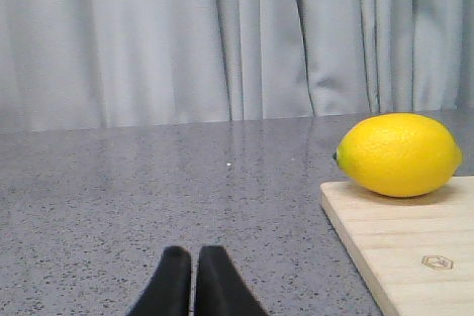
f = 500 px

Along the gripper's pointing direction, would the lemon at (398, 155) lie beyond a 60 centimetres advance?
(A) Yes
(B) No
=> B
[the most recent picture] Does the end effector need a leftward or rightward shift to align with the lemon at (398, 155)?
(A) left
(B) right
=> B
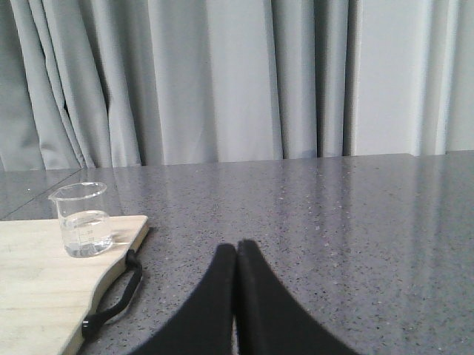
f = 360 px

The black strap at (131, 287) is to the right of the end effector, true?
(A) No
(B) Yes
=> A
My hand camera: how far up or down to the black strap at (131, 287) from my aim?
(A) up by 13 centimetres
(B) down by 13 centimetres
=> B
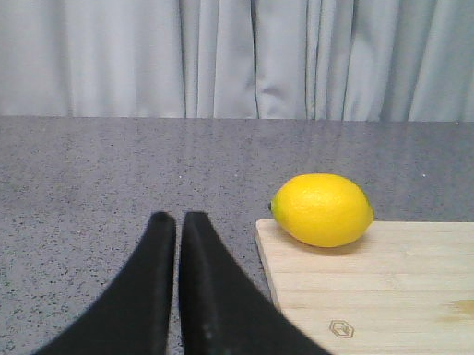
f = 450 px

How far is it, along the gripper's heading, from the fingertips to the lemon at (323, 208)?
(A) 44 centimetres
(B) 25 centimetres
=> B
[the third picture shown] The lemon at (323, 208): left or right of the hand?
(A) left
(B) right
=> B
